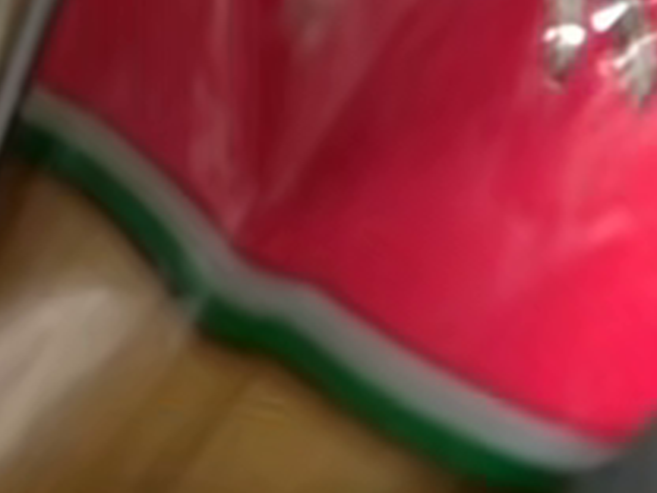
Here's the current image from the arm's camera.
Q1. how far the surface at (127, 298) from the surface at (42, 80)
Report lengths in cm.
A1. roughly 1.6cm

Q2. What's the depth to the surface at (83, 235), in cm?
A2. About 6.8cm from the camera.

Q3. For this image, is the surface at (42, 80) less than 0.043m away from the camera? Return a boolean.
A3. False

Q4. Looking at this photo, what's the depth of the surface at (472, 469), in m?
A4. Around 0.070m.

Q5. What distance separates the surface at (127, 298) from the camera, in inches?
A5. It's 2.7in away.

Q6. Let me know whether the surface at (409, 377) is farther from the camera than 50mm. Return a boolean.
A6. True

